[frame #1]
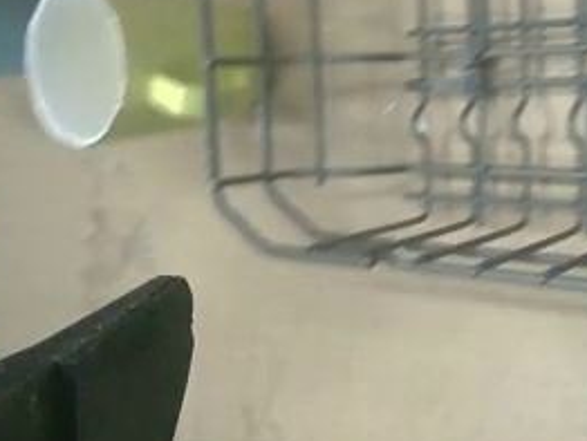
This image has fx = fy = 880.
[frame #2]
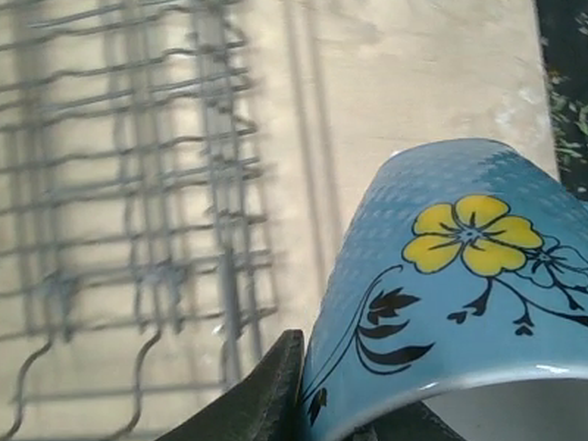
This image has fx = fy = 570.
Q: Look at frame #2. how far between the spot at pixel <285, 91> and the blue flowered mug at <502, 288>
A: ~12.0 inches
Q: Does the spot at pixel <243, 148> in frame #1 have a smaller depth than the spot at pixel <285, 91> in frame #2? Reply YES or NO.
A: NO
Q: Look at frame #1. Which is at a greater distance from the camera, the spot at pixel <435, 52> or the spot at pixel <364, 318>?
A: the spot at pixel <364, 318>
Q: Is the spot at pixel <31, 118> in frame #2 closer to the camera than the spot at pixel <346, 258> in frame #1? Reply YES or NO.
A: YES
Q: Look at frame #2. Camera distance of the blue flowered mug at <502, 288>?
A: ~3.8 inches
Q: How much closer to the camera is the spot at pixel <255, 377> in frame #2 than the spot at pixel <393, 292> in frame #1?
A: 15.1 inches
